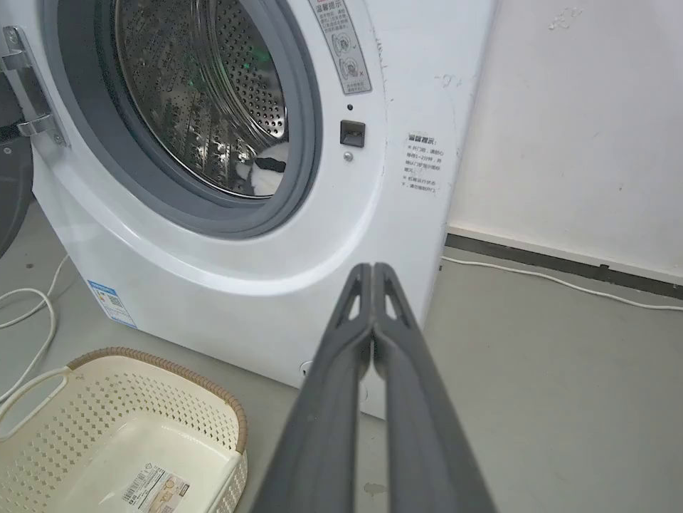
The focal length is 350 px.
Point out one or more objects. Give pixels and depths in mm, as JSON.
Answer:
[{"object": "basket", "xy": [146, 409], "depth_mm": 586}]

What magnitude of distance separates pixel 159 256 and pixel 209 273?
84mm

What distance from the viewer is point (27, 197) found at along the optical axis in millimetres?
467

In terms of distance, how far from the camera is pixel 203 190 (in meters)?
0.53

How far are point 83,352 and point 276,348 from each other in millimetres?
440

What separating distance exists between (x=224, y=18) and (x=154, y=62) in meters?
0.12

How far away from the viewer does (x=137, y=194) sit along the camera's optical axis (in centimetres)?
47.9

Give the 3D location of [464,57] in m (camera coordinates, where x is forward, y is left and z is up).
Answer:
(0.225, -0.082, 0.133)

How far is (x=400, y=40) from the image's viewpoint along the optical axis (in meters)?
0.23

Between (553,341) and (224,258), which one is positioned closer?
(224,258)

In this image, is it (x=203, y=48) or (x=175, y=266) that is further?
(x=175, y=266)

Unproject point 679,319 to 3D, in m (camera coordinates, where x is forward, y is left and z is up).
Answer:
(0.721, -0.764, -0.143)

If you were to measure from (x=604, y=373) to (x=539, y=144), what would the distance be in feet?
1.56

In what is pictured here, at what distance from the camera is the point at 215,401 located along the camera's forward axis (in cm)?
48.2

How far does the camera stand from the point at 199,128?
493 millimetres

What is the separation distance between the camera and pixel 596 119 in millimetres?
634

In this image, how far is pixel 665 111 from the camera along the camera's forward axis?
58.2 centimetres

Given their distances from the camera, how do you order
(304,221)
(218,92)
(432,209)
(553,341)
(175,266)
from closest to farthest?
(432,209) < (304,221) < (218,92) < (175,266) < (553,341)
